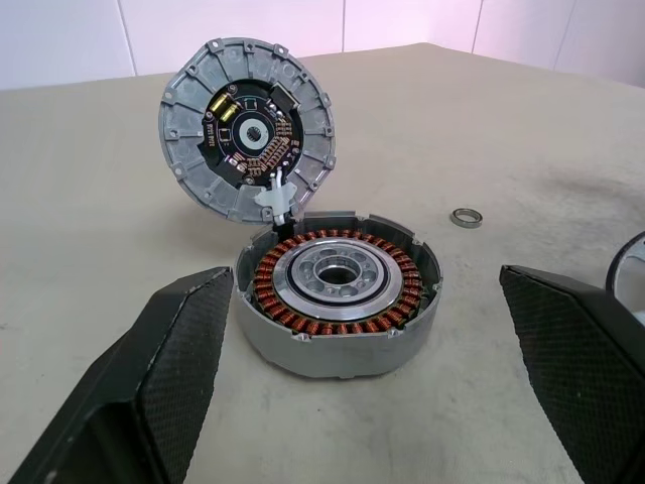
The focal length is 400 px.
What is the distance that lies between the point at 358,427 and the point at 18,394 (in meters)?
0.108

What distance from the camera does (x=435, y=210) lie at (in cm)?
22.8

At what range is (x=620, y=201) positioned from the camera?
0.244 meters

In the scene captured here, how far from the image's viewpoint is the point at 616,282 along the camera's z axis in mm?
169

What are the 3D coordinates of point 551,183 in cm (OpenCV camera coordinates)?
(15.4, -4.2, 26.2)

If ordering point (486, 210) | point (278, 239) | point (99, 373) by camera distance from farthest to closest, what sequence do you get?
point (486, 210) → point (278, 239) → point (99, 373)

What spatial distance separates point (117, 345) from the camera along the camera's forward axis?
6.5cm

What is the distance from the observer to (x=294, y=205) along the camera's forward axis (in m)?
0.168

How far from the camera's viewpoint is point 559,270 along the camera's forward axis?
0.597ft

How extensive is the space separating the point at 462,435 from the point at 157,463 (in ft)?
0.289

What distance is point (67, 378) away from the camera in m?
0.130

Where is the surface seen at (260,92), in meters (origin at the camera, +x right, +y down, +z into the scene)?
(-0.025, -0.062, 0.158)

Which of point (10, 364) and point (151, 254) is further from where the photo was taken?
point (151, 254)

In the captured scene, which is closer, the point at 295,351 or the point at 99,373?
the point at 99,373

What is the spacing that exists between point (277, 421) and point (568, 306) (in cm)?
8.7

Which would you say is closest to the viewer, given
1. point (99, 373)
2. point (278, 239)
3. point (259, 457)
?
point (99, 373)

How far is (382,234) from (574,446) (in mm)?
111

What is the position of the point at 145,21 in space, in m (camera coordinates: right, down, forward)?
(-0.233, -0.297, 0.517)

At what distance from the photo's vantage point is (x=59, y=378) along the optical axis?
0.427 feet

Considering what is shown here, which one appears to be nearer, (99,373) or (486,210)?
(99,373)

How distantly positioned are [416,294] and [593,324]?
0.080 meters

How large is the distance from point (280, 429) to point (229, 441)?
0.050 feet

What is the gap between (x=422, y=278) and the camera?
157 mm
